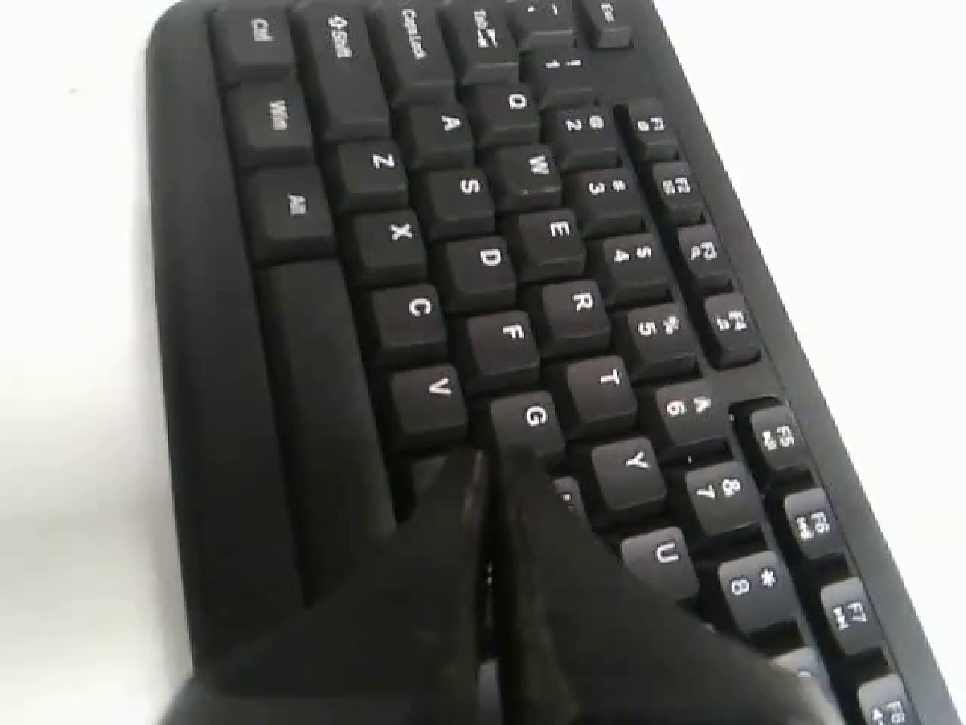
For the fingertips to be even with the keyboard at pixel 450,225, the arm must advance 70 millimeters.
The arm's lateral step to align the jaws with the keyboard at pixel 450,225 is 8 millimeters to the left.
